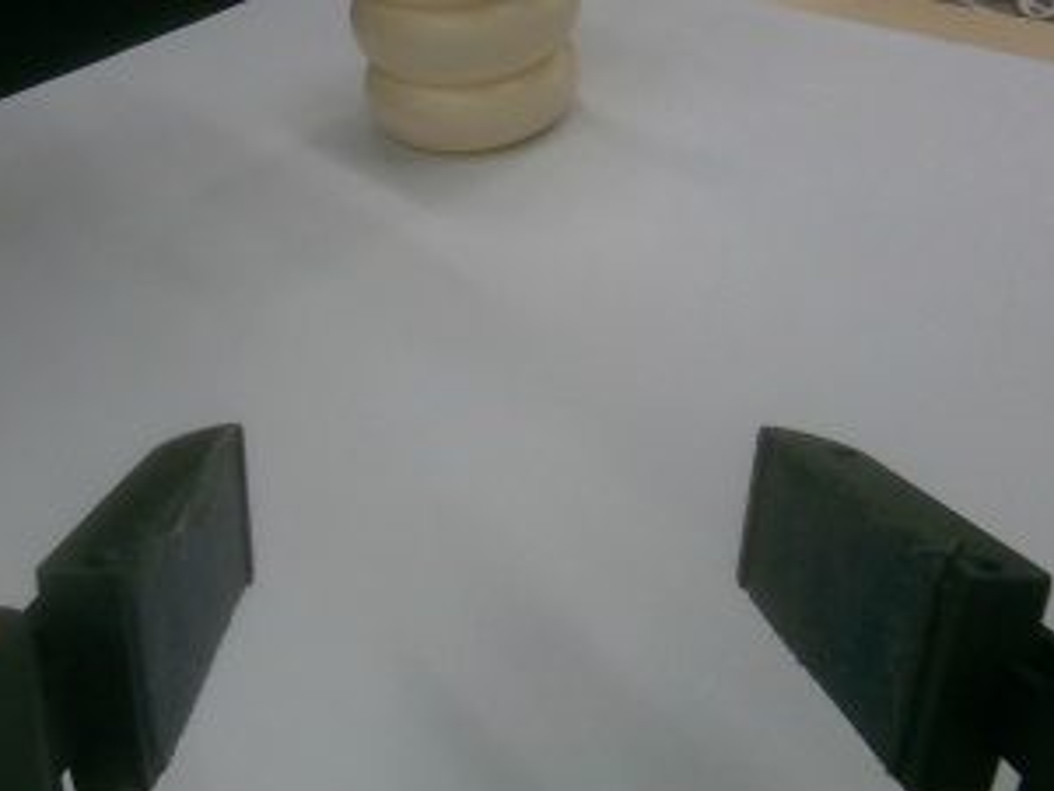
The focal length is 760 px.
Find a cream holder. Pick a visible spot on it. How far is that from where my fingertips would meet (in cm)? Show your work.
Where the fingertips would meet: pixel (486, 464), depth ≈ 11.2 cm
Cream holder: pixel (470, 78), depth ≈ 32.2 cm
Ahead = object depth - fingertip depth = 32.2 - 11.2 = 21.0 cm
Right of the fingertips ≈ 1.0 cm
Down from the fingertips ≈ -15.1 cm
Straight-line distance = √(ahead² + right² + down²) = √(21.0² + 1.0² + (-15.1)²) = 25.9 cm
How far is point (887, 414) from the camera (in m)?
0.222
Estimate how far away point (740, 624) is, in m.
0.186
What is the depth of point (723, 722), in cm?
17.1
